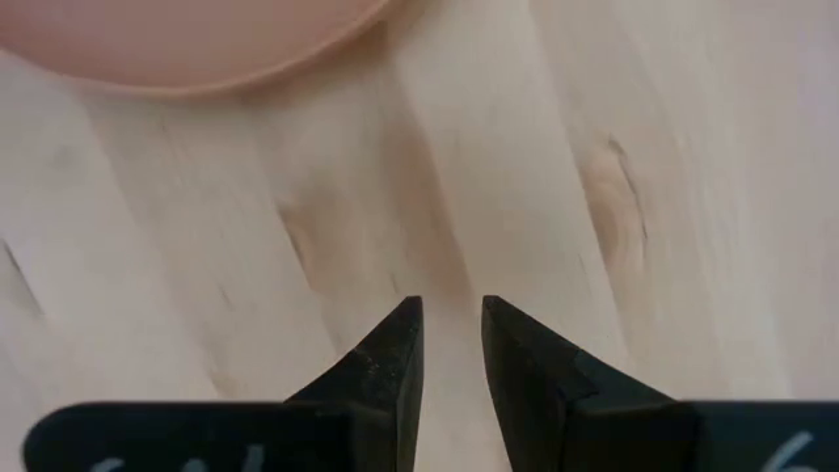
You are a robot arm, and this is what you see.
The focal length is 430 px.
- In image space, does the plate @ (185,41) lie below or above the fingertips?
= above
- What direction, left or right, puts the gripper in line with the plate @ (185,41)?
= left
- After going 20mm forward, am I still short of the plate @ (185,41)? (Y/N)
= Y
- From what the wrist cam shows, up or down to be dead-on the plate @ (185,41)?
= up
